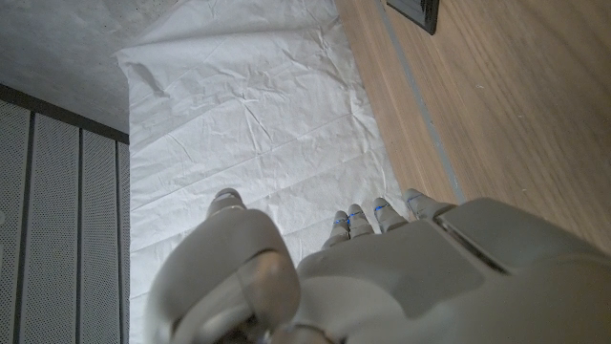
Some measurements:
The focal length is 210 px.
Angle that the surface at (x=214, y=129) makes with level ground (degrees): 89 degrees
